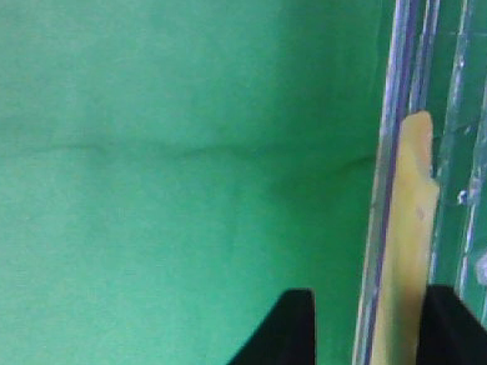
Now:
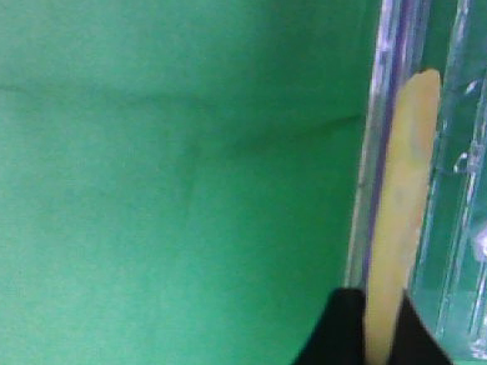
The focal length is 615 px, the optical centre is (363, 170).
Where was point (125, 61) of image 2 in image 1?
[179, 119]
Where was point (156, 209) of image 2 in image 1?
[203, 243]
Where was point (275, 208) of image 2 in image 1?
[304, 239]
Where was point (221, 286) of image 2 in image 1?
[258, 310]
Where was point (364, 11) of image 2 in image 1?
[375, 71]
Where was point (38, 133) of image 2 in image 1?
[107, 180]
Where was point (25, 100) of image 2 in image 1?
[97, 154]
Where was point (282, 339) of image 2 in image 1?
hidden
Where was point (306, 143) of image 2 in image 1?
[329, 182]
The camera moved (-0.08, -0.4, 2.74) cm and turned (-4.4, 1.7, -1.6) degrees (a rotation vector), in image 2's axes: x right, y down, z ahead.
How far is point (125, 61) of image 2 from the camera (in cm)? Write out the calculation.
Same point in image 1: (179, 119)
Lens distortion: small
Without the rotation = (179, 119) rotated by (4.4, -1.7, 1.6) degrees = (159, 65)
Parallax in x = 159 - 125 = 34 px
Pixels from centre = 159 - 363 = -204 px
Depth = (focal length × move right - pixels from centre × move ahead) / parallax = (615 × (-0.08) - (-204) × 2.74) / 34 = (-49.2 - (-558.96)) / 34 = 509.76 / 34 = 15.0 cm
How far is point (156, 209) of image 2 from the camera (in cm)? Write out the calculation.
Same point in image 1: (203, 243)
Lens distortion: small
Without the rotation = (203, 243) rotated by (4.4, -1.7, 1.6) degrees = (183, 191)
Parallax in x = 183 - 156 = 27 px
Pixels from centre = 183 - 363 = -180 px
Depth = (focal length × move right - pixels from centre × move ahead) / parallax = (615 × (-0.08) - (-180) × 2.74) / 27 = (-49.2 - (-493.2)) / 27 = 444 / 27 = 16.4 cm
